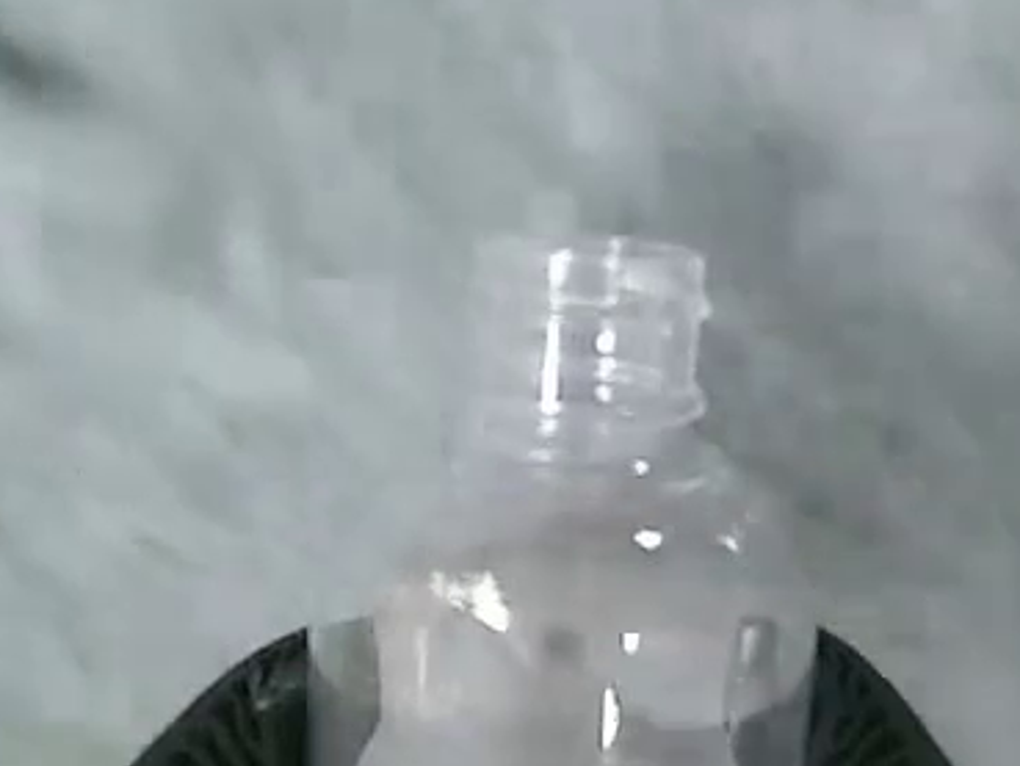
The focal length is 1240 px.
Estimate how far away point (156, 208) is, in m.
0.118
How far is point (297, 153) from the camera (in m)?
0.115
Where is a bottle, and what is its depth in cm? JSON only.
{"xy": [556, 725], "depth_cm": 11.7}
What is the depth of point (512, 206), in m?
0.117
